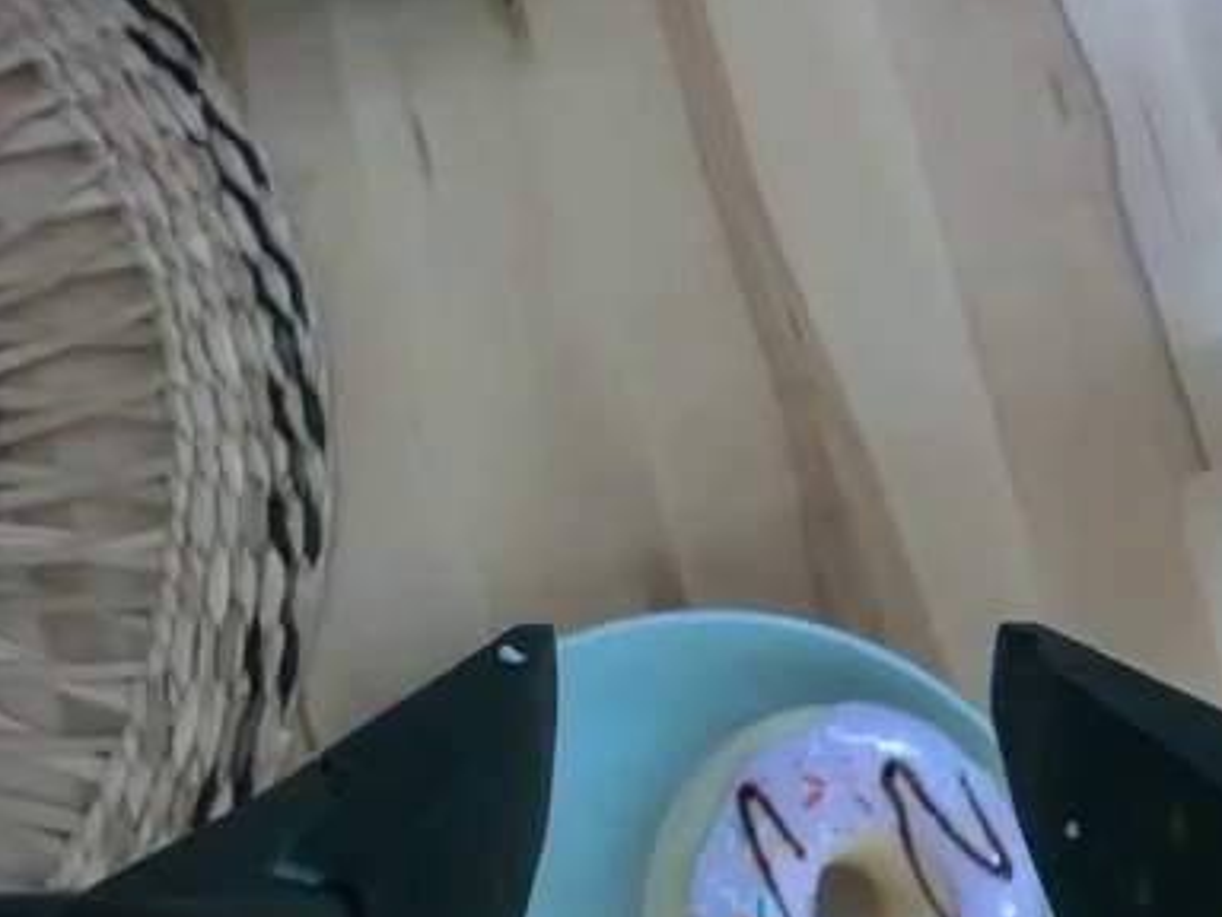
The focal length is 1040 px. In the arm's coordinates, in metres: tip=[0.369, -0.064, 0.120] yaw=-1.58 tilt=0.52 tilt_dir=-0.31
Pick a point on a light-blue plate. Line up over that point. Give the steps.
Light-blue plate: at (612, 746)
Going straight down, the gripper lands at: (657, 662)
Offset right in the image ≈ -0.009 m
Offset up in the image ≈ -0.019 m
Image right, in the arm's axes = (cos(yaw), sin(yaw)) = (cos(-1.58), sin(-1.58)) = (-0.009, -1.000)
Image up, in the arm's axes = (-sin(yaw), cos(yaw)) = (1.000, -0.009)
Move = offset right * image right + offset up * image up = -0.009 * (-0.009, -1.000) + (-0.019) * (1.000, -0.009) = (-0.019, 0.009) m
New position = tip + move = (0.369, -0.064) + (-0.019, 0.009) = (0.350, -0.055) m
Distance to move = sqrt((-0.019)^2 + 0.009^2) = 0.021 m
Lined up to begin with (within 0.02 m)? 0.021 >= 0.02, so no
